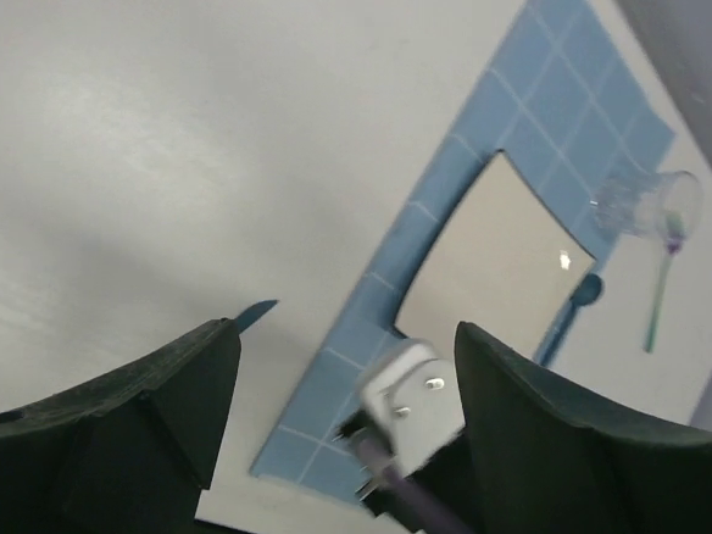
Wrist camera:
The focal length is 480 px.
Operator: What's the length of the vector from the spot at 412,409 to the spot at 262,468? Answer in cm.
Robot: 28.0 cm.
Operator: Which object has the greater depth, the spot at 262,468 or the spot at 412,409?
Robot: The spot at 262,468.
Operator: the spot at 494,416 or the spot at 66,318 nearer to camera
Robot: The spot at 494,416.
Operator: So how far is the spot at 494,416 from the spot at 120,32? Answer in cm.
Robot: 35.6 cm.
